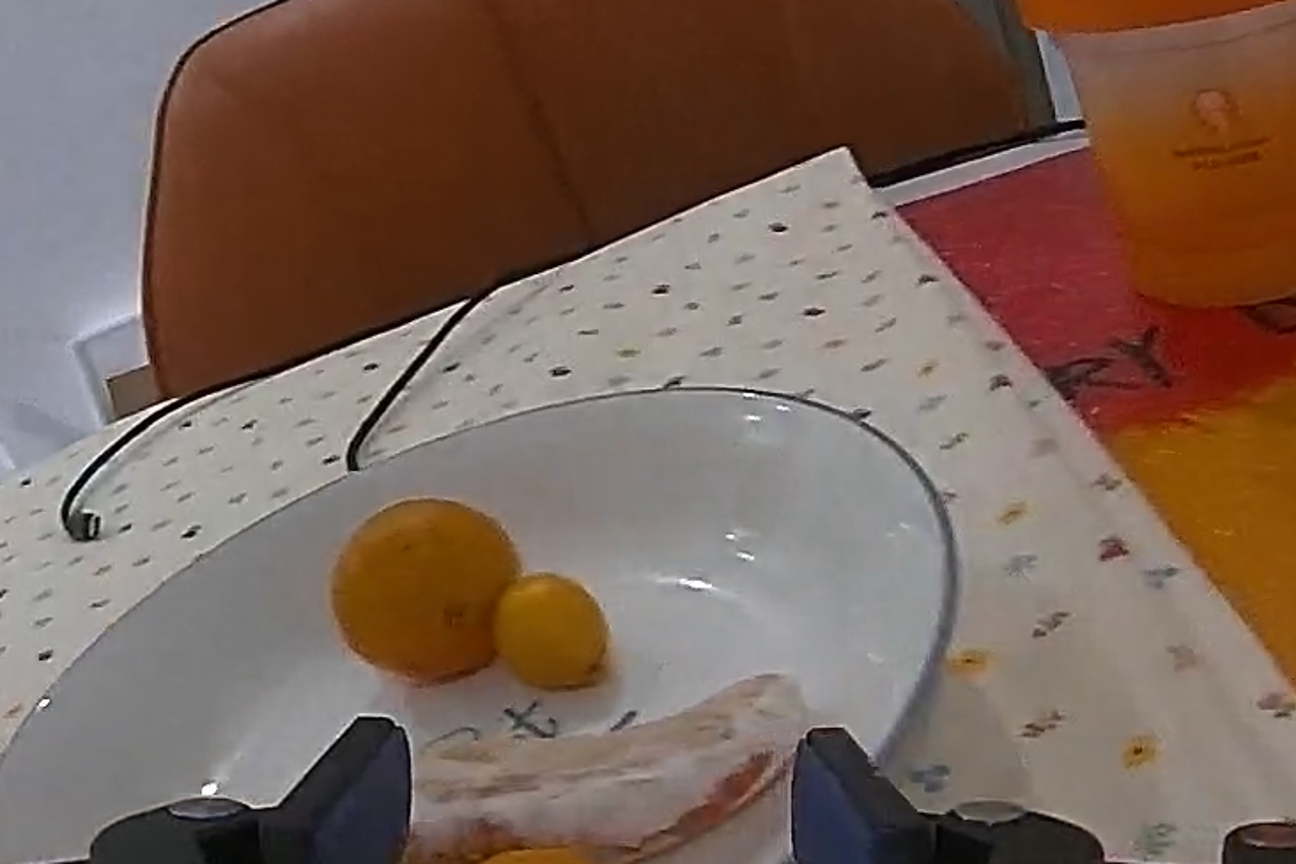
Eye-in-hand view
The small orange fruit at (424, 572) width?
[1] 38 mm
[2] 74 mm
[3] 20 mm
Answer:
1
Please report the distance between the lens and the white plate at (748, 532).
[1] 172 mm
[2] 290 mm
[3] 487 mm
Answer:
2
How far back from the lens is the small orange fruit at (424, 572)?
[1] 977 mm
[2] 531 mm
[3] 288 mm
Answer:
3
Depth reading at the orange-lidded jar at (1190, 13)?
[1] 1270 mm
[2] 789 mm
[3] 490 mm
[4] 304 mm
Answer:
4
